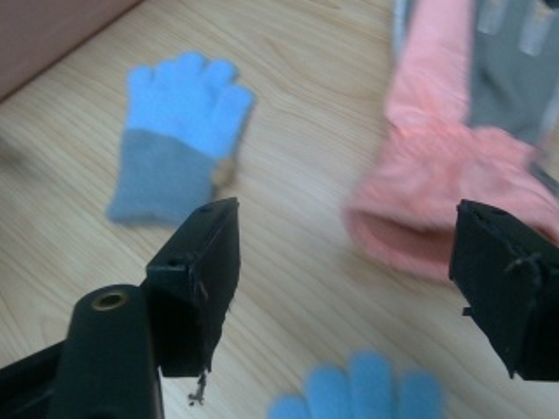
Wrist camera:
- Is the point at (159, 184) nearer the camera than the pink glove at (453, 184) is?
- no
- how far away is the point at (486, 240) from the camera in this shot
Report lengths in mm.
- 81 millimetres
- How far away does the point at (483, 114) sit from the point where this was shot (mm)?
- 182 millimetres
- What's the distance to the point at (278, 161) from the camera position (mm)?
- 230 millimetres
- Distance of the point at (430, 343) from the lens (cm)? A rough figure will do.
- 17 centimetres
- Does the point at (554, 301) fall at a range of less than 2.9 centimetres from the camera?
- no
